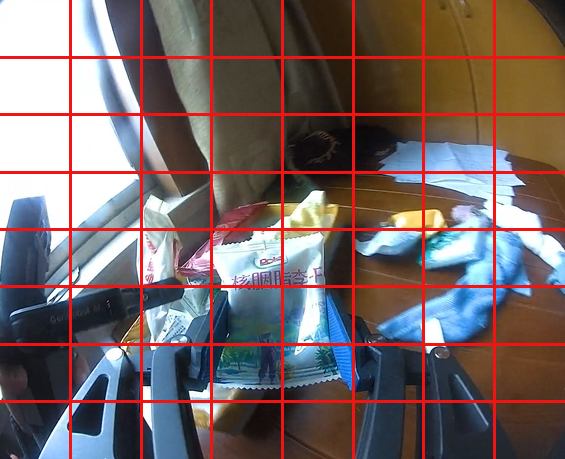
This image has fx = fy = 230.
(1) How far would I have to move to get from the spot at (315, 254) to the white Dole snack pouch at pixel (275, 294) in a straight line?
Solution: Around 2.8 cm.
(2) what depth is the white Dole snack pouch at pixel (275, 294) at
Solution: I'd estimate 10.9 cm.
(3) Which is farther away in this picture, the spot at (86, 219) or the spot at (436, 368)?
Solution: I think the spot at (86, 219).
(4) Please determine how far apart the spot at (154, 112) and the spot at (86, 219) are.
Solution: 24.9 cm or so.
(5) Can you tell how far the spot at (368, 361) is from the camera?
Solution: I'd say 6.6 cm.
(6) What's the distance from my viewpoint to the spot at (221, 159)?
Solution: The camera is 35.2 cm from the spot at (221, 159).
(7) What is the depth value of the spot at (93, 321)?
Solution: I'd estimate 8.9 cm.
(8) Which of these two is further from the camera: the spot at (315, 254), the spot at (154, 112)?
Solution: The spot at (154, 112) is deeper.
